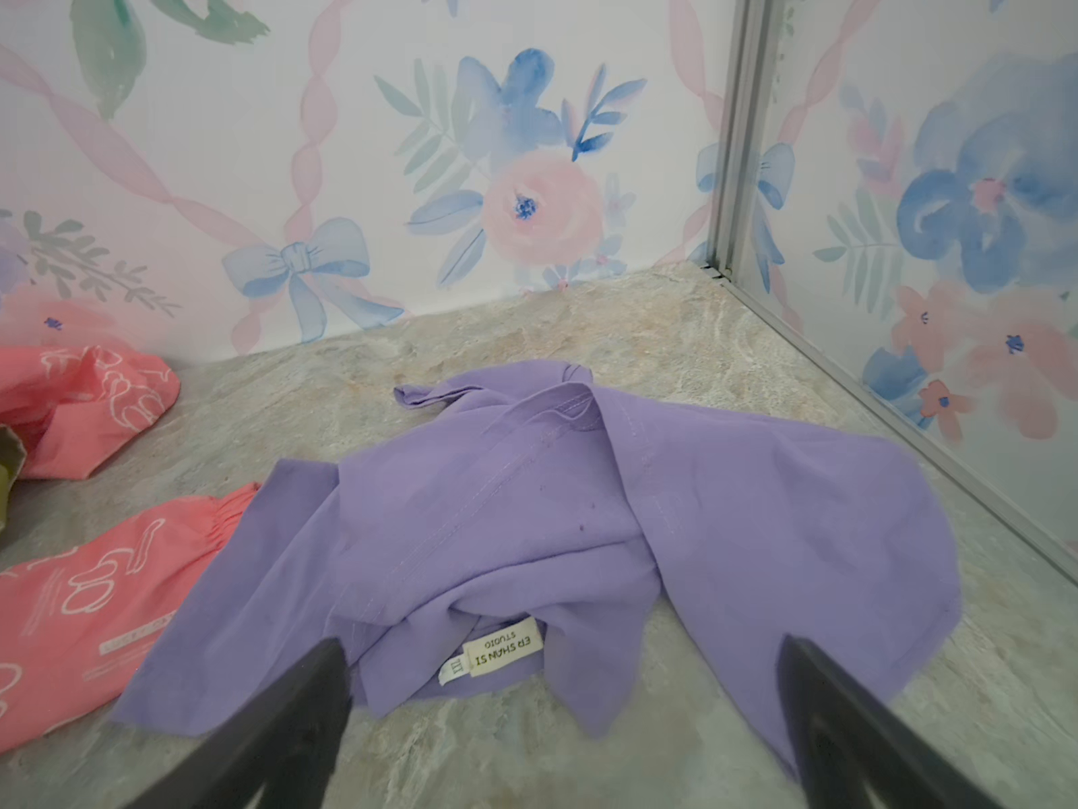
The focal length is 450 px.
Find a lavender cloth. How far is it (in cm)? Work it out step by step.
Pixel: (569, 495)
Edge pixels: (230, 540), (957, 577)
Size in the image = √((957 − 230)² + (577 − 540)²) = 728 px
Real size ≈ 42.1 cm
Depth = focal length × real size ÷ size in the image = 450 × 42.1 ÷ 728 = 26.0 cm
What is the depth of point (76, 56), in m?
0.362
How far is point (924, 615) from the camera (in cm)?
23.6
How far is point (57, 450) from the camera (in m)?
0.365
